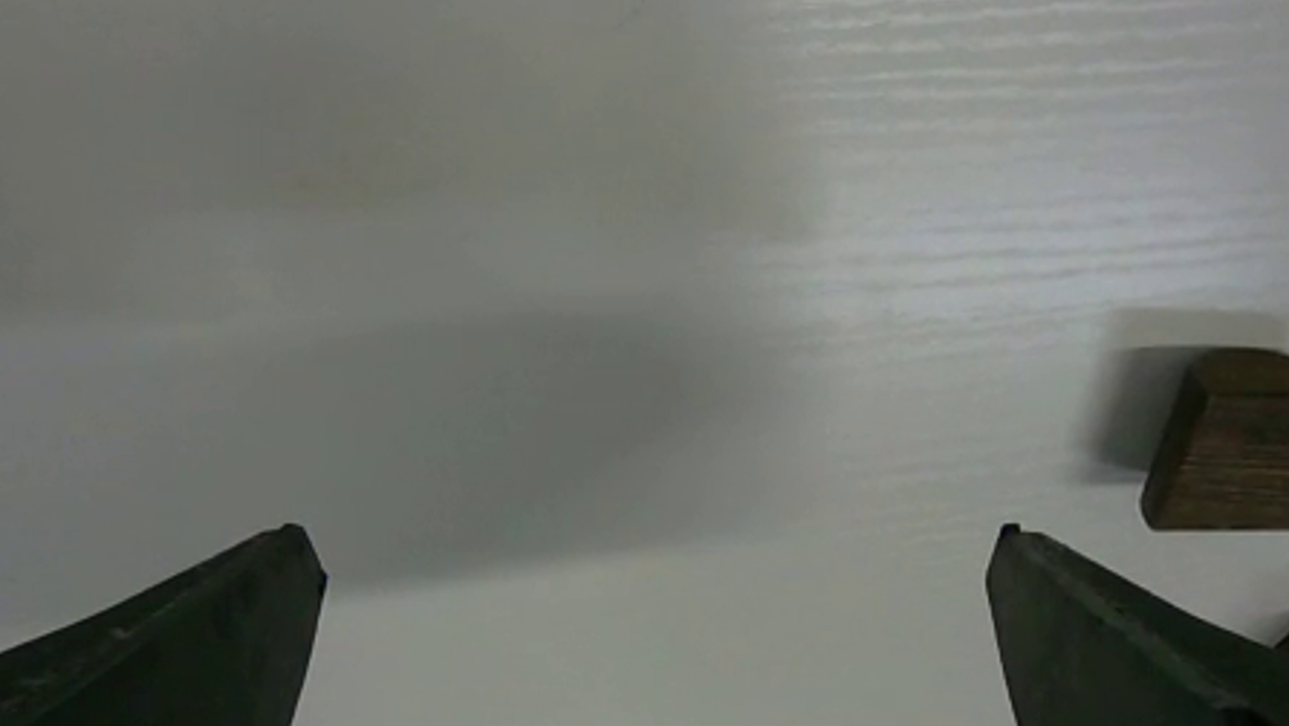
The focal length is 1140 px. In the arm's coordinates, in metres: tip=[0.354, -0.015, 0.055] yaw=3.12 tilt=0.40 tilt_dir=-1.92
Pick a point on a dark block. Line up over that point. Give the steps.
Dark block: pixel (1261, 432)
Going straight down, the gripper lands at: (618, 387)
Gap right in the image ≈ 0.111 m
Gap up in the image ≈ -0.010 m
Image right, in the arm's axes = (cos(yaw), sin(yaw)) = (cos(3.12), sin(3.12)) = (-1.000, 0.022)
Image up, in the arm's axes = (-sin(yaw), cos(yaw)) = (-0.022, -1.000)
Move = gap right × image right + gap up × image up = 0.111 × (-1.000, 0.022) + (-0.010) × (-0.022, -1.000) = (-0.111, 0.012) m
Target = tip + move = (0.354, -0.015) + (-0.111, 0.012) = (0.243, -0.003) m
Distance to move = √((-0.111)² + 0.012²) = 0.112 m
Already lined up (within 0.02 m)? 0.112 ≥ 0.02, so no
